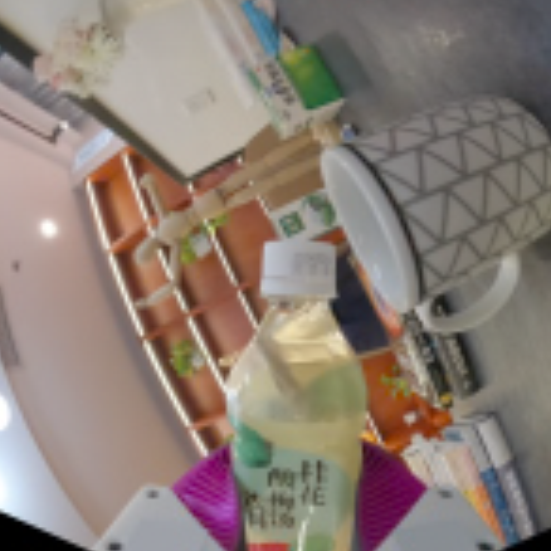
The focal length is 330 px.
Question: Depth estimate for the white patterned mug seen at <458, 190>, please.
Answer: 0.097 meters

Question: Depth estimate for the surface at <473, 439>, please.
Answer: 0.289 meters

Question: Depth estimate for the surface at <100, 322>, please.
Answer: 2.196 meters

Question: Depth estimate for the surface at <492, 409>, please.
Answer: 0.282 meters

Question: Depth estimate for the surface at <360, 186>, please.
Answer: 0.104 meters

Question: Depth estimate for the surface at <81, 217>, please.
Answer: 2.494 meters

